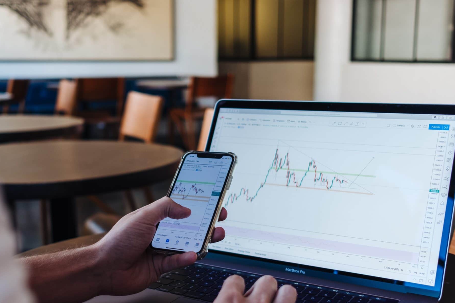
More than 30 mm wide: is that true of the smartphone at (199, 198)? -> yes
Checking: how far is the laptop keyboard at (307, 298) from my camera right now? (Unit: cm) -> about 95.1 cm
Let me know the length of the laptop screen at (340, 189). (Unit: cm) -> about 31.0 cm
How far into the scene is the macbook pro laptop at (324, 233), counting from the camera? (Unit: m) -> about 1.019 m
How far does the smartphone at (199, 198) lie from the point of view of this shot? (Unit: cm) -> about 101.8 cm
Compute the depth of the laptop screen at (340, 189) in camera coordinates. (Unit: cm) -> about 101.8 cm
